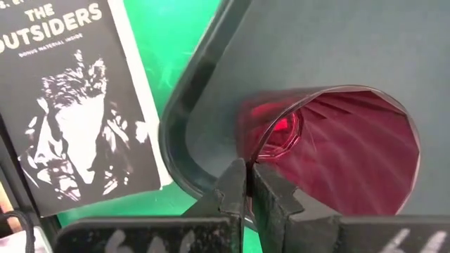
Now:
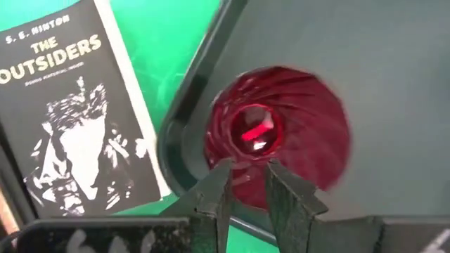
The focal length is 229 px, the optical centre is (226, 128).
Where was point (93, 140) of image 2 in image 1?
[91, 121]
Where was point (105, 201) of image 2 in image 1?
[103, 186]
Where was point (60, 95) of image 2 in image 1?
[57, 69]
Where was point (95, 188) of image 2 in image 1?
[92, 172]
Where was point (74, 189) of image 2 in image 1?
[70, 171]
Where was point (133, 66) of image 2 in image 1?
[137, 41]
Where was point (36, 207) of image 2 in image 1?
[30, 187]
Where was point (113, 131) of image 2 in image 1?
[112, 111]
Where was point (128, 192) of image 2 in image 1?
[126, 179]
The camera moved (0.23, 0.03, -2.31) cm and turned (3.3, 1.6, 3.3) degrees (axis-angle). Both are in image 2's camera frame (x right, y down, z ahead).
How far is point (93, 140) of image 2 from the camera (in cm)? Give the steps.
In image 1: (91, 121)
Lens distortion: small
Corrected for the turn = (91, 121) rotated by (-3.3, -1.6, -3.3) degrees = (82, 142)
Disparity in x = 82 - 93 = -11 px
Pixels from centre = 82 - 226 = -144 px
Depth = (focal length * move right - pixels from centre * move ahead) / disparity = (229 * 0.23 - (-144) * (-2.31)) / (-11) = (52.67 - 332.64) / (-11) = -279.97 / (-11) = 25.5 cm
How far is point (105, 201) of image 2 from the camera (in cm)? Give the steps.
In image 1: (103, 186)
Lens distortion: small
Corrected for the turn = (103, 186) rotated by (-3.3, -1.6, -3.3) degrees = (96, 209)
Disparity in x = 96 - 105 = -9 px, too small to triangulate
Estimated depth ≈ 25.3 cm
